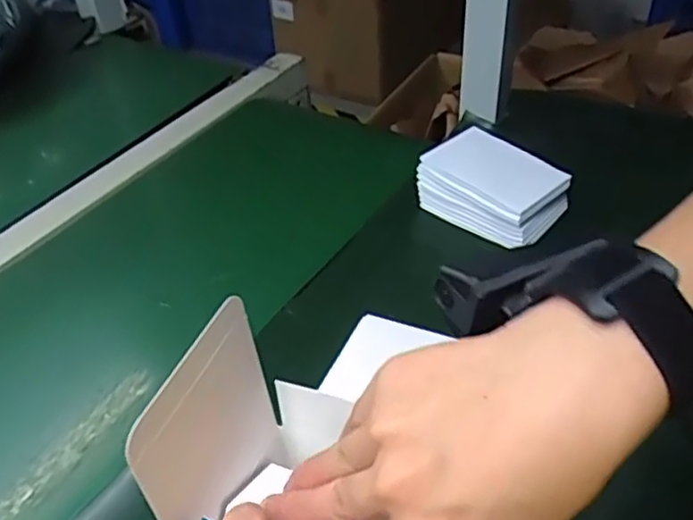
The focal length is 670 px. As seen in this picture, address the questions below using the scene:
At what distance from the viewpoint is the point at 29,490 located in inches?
16.44

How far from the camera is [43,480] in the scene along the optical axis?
423 mm

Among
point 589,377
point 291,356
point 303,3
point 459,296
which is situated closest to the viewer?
point 589,377

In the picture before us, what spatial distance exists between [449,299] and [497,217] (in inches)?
11.41

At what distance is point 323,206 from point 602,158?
378mm

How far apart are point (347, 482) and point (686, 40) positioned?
3.845ft

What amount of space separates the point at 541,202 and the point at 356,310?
0.17 m

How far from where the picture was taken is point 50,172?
830 mm

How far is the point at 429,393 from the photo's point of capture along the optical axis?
0.741 ft

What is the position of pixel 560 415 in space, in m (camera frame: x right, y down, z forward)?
(0.065, 0.047, 0.204)

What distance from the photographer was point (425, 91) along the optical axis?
4.060 feet

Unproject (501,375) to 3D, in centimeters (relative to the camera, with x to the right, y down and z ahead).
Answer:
(5.0, 3.7, 21.7)

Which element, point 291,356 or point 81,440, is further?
point 291,356

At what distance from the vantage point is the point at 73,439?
1.450ft

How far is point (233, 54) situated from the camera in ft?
6.88

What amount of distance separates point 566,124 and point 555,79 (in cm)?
46.6

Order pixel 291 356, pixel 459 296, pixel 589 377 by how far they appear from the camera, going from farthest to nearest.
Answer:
pixel 291 356 → pixel 459 296 → pixel 589 377

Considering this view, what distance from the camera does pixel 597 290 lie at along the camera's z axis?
213 mm

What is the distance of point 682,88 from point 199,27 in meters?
1.55

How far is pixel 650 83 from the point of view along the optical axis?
1.12 metres

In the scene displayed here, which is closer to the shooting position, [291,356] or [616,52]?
[291,356]

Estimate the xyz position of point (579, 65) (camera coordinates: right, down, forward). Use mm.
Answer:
(384, -321, 1109)

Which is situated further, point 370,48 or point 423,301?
point 370,48
